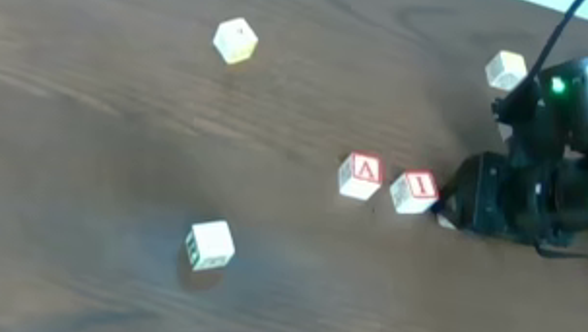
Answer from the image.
Which is nearer in depth, the spot at (146, 237) or the spot at (466, 125)? Answer in a sentence.
Looking at the spot at (146, 237) and the spot at (466, 125), what sits nearer the lens is the spot at (146, 237).
Give the depth of the spot at (330, 96) relative to the camera. Answer in a sentence.
The spot at (330, 96) sits 0.680 m from the camera.
Guess how far the spot at (154, 26) is from the lens. Answer in a sentence.
The spot at (154, 26) lies at roughly 0.642 m from the camera.
Range to the spot at (130, 251)? Answer in a sentence.
From the viewpoint of this photo, the spot at (130, 251) is 0.509 m away.
How far apart are the spot at (154, 26) and the spot at (330, 96) in real space, point to point? Answer in a sentence.
A straight line from the spot at (154, 26) to the spot at (330, 96) would be 0.198 m long.
